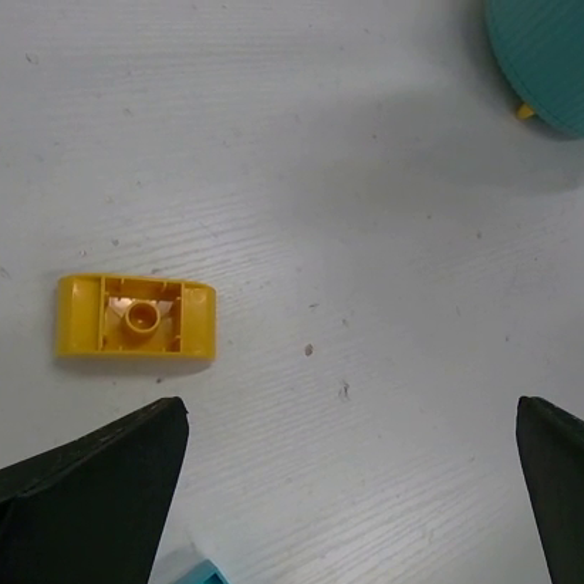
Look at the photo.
The yellow lego at 114,316 has a width of 3 cm.
